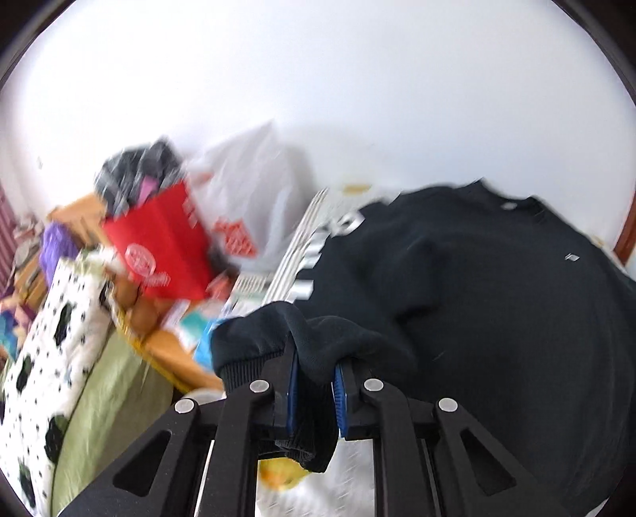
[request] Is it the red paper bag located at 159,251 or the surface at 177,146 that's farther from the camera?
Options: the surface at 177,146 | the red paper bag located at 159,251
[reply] the surface at 177,146
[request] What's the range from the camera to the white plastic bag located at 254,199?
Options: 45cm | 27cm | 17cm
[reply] 45cm
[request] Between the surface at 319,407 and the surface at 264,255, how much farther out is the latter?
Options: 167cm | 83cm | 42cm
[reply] 42cm
